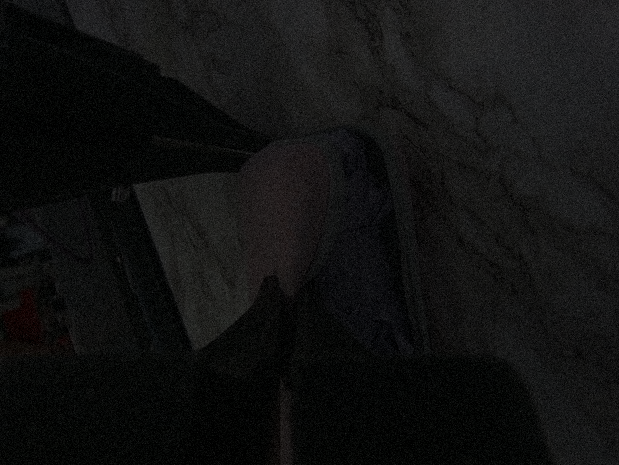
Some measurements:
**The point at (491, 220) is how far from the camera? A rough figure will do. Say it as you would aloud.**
Fourteen centimetres.

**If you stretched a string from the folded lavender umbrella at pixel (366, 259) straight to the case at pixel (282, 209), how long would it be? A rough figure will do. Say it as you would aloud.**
Four centimetres.

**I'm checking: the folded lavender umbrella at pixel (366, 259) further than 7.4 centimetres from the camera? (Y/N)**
Y.

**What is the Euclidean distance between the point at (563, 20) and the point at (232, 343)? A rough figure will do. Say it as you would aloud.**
Fourteen centimetres.

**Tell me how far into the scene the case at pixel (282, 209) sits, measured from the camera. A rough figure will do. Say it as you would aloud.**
Thirteen centimetres.

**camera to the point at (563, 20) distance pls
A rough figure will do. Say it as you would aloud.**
Twelve centimetres.

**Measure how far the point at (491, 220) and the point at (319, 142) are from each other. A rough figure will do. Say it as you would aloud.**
Seven centimetres.

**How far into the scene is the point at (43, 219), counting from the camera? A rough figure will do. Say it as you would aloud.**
Seventy-six centimetres.

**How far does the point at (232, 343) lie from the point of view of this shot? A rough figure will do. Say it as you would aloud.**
Eight centimetres.

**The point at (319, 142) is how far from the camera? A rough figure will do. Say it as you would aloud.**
Thirteen centimetres.

